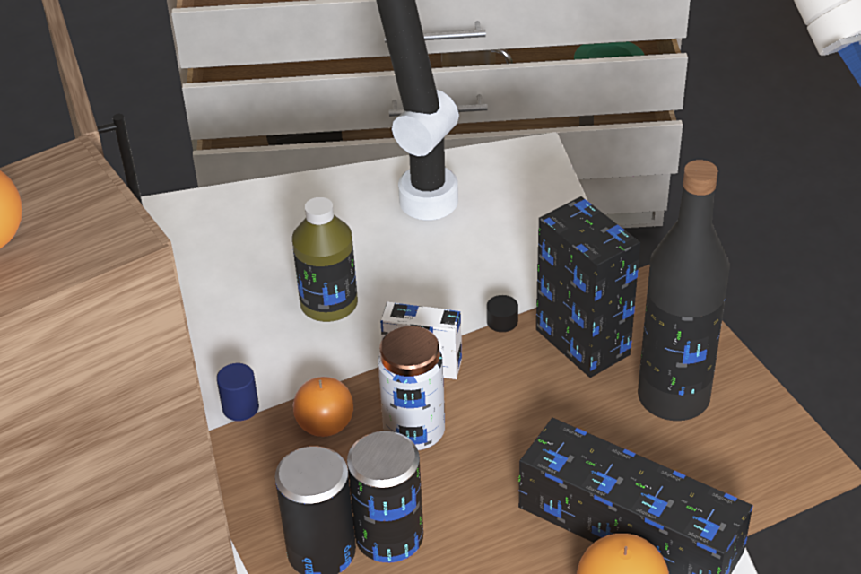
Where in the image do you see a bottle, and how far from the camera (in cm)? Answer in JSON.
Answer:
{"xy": [325, 264], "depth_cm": 160.3}

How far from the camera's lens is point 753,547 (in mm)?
2244

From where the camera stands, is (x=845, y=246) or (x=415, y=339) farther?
(x=845, y=246)

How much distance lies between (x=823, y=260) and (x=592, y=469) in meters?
1.43

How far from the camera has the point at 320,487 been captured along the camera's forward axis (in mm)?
1334

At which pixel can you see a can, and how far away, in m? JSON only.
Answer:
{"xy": [316, 510], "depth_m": 1.335}

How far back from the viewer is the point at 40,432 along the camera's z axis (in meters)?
1.15

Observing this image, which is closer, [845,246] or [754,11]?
[845,246]

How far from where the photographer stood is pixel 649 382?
1522 millimetres

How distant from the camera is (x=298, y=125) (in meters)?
2.38

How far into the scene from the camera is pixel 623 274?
1512 millimetres

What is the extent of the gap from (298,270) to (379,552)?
0.36 metres

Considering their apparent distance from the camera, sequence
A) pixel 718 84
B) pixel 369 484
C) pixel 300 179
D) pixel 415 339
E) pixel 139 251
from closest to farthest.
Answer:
pixel 139 251 < pixel 369 484 < pixel 415 339 < pixel 300 179 < pixel 718 84

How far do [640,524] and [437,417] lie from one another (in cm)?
24.2

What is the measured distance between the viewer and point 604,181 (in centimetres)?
254.6

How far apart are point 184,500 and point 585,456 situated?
1.247ft

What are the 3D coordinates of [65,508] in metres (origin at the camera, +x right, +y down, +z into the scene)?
(-0.298, 0.182, 1.220)

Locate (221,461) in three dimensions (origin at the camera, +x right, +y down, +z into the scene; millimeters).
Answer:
(-213, 178, 1518)

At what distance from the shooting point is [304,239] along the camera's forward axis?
1598mm
